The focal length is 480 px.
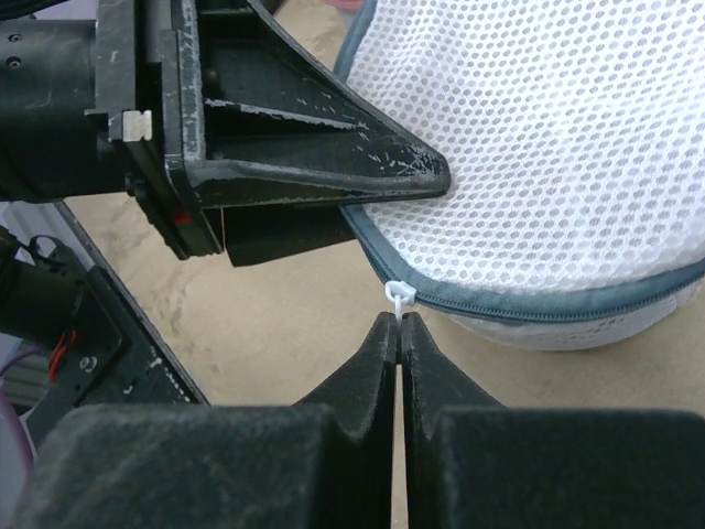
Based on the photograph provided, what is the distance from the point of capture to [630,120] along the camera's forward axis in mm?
136

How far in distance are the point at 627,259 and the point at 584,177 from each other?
2.9 centimetres

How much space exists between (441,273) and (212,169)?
0.231 ft

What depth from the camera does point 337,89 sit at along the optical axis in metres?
0.160

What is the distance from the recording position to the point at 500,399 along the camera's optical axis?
9.60 inches

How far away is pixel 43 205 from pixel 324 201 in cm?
60.0

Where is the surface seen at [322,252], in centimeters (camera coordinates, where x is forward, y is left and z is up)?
(35.5, 2.1, 0.8)

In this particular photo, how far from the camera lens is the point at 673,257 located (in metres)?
0.120

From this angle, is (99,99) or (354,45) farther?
(354,45)

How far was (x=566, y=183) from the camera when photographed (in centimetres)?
14.0

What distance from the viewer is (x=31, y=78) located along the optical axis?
0.491ft

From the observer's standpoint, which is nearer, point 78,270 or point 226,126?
point 226,126

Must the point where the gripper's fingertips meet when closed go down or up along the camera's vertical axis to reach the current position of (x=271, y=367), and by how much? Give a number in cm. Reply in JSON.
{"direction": "down", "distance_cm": 5.3}

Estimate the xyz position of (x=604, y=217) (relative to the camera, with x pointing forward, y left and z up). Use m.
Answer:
(0.131, -0.073, 0.014)

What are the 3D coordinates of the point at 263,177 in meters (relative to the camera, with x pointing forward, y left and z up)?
(0.139, 0.025, 0.024)

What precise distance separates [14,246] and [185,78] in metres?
0.362

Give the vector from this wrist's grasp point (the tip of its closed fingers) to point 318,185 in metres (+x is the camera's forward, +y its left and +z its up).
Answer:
(-0.003, 0.024, 0.041)

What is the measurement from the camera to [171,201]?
15.3 cm

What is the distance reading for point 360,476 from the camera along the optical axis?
0.159ft

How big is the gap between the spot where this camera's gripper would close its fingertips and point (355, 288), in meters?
0.178

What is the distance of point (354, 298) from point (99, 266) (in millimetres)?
313

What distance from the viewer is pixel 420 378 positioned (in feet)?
0.297

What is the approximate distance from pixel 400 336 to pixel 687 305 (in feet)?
0.580

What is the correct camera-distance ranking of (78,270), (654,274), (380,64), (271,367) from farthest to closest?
(78,270) → (271,367) → (380,64) → (654,274)

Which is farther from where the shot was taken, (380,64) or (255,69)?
(380,64)

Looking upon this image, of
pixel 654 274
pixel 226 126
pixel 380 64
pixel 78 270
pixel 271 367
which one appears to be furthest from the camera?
pixel 78 270

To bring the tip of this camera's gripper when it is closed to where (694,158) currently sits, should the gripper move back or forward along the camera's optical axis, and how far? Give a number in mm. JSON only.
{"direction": "back", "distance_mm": 25}
